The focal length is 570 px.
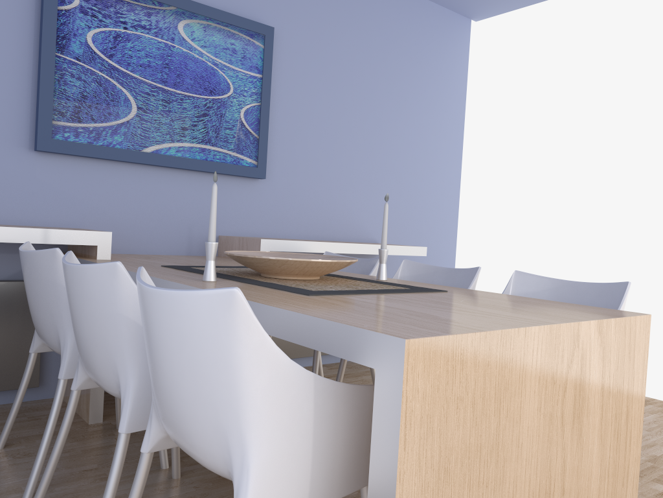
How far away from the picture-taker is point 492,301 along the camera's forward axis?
5.59 ft

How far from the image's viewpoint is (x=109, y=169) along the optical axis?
294 centimetres

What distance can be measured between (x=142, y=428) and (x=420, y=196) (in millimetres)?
3298

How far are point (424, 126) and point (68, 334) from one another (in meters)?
3.21

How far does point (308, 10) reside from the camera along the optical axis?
12.0 feet

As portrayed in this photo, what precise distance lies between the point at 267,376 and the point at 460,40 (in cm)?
423

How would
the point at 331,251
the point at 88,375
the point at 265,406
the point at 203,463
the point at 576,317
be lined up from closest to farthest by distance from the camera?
the point at 265,406 < the point at 203,463 < the point at 576,317 < the point at 88,375 < the point at 331,251

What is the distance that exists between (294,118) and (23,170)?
1.60 meters

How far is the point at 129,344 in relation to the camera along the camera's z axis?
1441 millimetres

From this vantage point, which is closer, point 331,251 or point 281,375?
point 281,375

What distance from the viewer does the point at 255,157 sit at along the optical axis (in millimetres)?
3397

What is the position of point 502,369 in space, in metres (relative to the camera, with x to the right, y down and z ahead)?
(0.35, 0.25, 1.17)

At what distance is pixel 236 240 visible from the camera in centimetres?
319

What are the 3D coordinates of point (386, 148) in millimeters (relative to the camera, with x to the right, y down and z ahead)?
(396, -725, 4161)

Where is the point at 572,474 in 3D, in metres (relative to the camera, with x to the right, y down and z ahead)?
(0.58, 0.55, 1.39)

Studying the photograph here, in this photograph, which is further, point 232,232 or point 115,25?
point 232,232

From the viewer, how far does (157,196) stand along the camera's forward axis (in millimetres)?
3107

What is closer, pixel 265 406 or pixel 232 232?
pixel 265 406

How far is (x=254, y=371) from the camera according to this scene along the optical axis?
3.25 ft

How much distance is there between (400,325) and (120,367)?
29.9 inches

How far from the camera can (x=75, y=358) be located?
1894 millimetres

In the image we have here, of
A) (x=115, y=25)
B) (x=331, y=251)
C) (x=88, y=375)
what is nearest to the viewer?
(x=88, y=375)

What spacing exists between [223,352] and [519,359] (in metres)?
0.63
